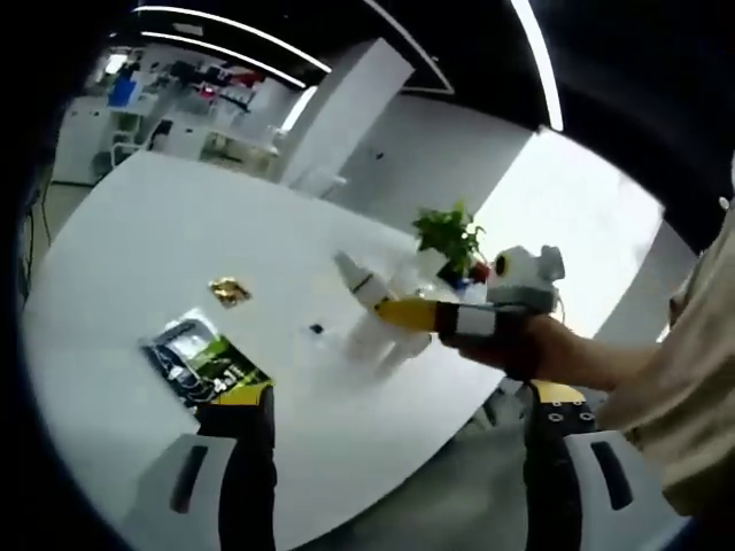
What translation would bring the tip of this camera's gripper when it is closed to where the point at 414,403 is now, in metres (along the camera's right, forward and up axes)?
(0.042, 0.267, -0.163)

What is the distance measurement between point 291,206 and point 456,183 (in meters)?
2.252

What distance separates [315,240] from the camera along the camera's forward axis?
2.423ft

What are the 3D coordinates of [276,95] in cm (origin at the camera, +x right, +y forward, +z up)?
(-249.5, 364.5, 404.3)

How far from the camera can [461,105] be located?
254.3cm

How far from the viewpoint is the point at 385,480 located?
0.233 metres

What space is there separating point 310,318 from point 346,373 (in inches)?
4.97

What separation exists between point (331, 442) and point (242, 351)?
0.168 meters

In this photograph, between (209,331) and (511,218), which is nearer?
(209,331)

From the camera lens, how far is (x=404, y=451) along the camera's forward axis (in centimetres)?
29.0

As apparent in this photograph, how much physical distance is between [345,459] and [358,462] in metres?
0.019

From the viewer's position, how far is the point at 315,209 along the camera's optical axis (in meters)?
1.025

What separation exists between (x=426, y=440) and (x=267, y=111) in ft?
19.217

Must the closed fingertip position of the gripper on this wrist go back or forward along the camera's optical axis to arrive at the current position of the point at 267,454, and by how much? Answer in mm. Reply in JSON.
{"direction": "back", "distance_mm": 63}

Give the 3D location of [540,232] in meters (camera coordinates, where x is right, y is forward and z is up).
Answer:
(1.493, 2.078, 0.505)

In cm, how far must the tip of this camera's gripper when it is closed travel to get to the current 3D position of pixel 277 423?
20.3

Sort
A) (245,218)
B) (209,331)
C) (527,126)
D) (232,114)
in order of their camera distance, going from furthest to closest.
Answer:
(527,126)
(232,114)
(245,218)
(209,331)

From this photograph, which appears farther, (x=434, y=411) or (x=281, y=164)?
(x=281, y=164)

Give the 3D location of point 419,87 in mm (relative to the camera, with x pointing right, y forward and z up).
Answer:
(435, 2841, 3003)

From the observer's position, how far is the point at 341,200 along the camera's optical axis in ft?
11.480

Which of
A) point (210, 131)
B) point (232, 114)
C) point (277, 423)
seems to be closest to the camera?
point (277, 423)

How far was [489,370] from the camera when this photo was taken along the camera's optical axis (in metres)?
0.674

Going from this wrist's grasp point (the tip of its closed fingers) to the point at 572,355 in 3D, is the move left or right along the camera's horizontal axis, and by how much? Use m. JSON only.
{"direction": "right", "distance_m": 0.193}

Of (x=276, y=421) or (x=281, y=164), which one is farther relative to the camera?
(x=281, y=164)

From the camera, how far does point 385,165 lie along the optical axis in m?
3.110

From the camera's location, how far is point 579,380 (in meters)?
0.192

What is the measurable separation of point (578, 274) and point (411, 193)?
7.052ft
